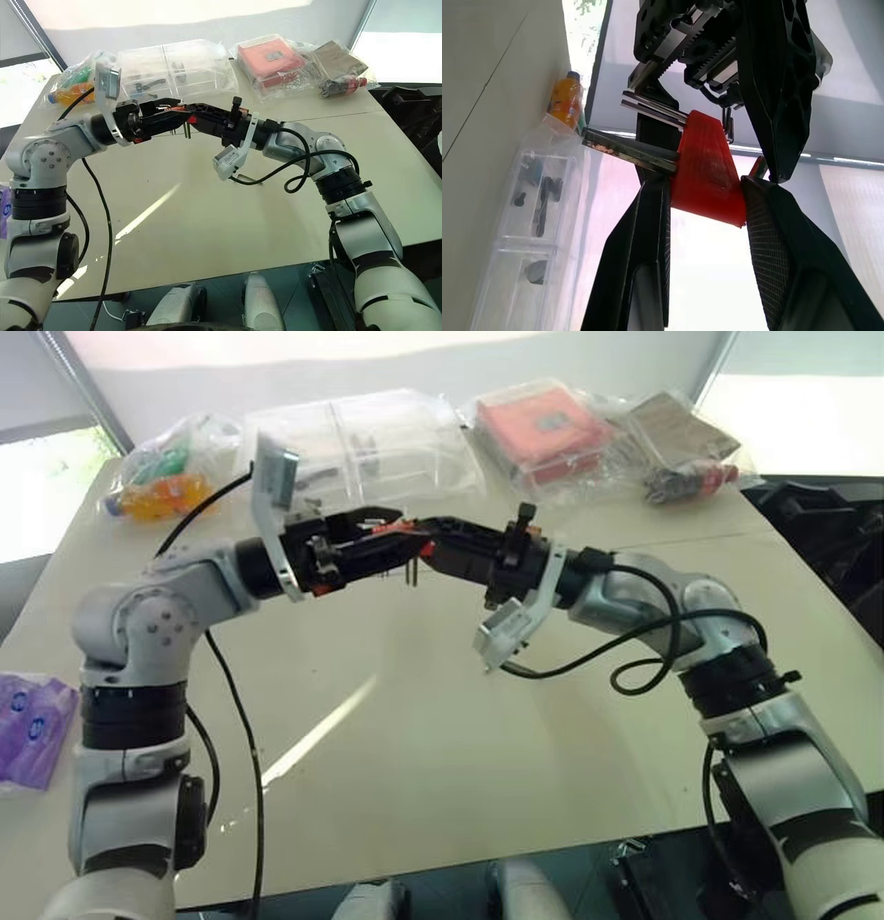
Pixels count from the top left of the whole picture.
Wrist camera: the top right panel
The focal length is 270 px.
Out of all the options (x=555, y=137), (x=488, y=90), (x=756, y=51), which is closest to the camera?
(x=756, y=51)

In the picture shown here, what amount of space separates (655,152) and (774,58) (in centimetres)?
5.3

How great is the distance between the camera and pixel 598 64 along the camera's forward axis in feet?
2.634

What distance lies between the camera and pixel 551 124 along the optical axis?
47.4cm

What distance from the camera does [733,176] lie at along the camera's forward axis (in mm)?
103

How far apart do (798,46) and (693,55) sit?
0.154 ft

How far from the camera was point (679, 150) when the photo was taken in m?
0.113

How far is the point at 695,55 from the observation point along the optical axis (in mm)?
129

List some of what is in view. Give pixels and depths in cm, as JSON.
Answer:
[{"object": "red-orange hex key holder", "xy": [707, 172], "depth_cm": 10.2}]

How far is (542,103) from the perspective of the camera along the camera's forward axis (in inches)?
19.68

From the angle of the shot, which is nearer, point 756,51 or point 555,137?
point 756,51

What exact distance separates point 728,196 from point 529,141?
1.384ft

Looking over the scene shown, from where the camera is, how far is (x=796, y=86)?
3.74 inches

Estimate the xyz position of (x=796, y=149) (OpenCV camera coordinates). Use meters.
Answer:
(0.051, -0.006, 0.101)

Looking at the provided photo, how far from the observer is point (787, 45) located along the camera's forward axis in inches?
3.68

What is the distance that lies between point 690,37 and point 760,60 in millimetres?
36

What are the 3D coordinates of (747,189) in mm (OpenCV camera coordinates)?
(30, 8, 94)

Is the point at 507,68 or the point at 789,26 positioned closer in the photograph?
the point at 789,26
